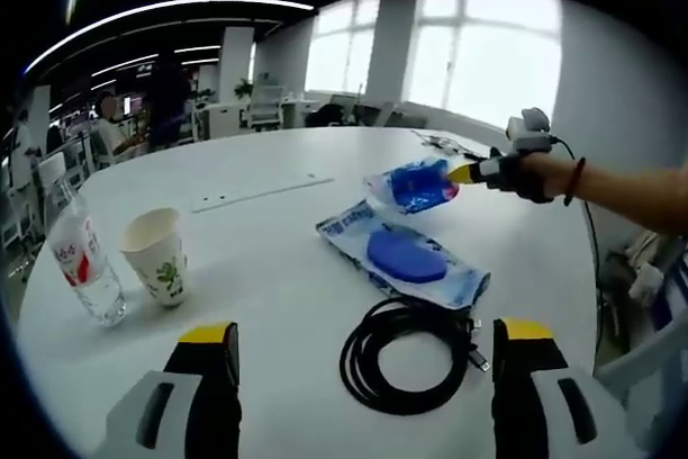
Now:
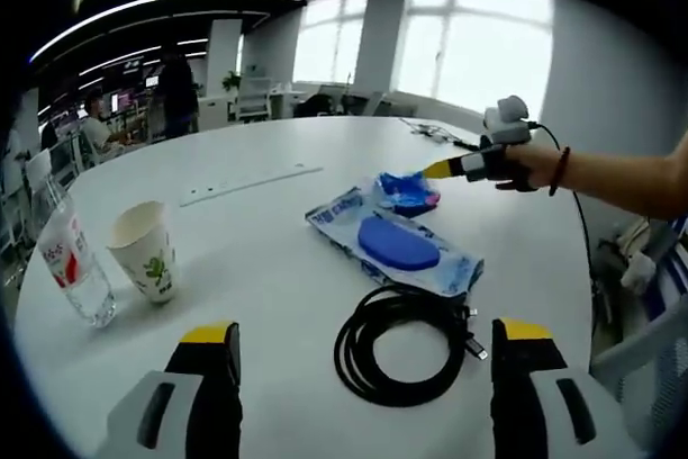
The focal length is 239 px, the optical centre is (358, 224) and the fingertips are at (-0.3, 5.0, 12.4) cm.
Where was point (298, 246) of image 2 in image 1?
[307, 257]
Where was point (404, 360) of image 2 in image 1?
[408, 370]
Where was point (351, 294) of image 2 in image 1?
[358, 305]
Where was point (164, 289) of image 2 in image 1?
[175, 293]
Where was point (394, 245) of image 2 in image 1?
[401, 258]
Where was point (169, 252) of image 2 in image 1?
[181, 258]
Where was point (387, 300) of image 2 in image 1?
[393, 312]
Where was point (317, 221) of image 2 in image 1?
[328, 232]
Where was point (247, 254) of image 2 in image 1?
[258, 263]
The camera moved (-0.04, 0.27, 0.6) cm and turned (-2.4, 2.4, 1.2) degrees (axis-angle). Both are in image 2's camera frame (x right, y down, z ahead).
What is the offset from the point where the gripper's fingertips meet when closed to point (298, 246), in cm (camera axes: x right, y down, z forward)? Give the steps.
Match in image 1: (307, 257)
Lens distortion: small
With the camera's turn undone = (307, 257) rotated by (2.4, -2.4, -1.2) degrees = (297, 248)
Shift in y = 248 − 246 = 2 px, too small to triangulate
Estimated depth ≈ 27.4 cm
Right of the camera ≈ -7.1 cm
Down from the camera ≈ 2.7 cm
Offset = (right, down, depth) − fingertips = (-7.1, 2.7, 27.4) − (-0.3, 5.0, 12.4) = (-6.8, -2.3, 15.0) cm
Between the fingers? no
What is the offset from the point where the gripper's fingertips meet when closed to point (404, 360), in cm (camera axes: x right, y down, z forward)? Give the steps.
Match in image 1: (408, 370)
Lens distortion: too large to triangulate
Estimated depth ≈ 17.0 cm
Right of the camera ≈ 3.7 cm
Down from the camera ≈ 11.1 cm
Offset = (right, down, depth) − fingertips = (3.7, 11.1, 17.0) − (-0.3, 5.0, 12.4) = (4.0, 6.1, 4.6) cm
Between the fingers? no
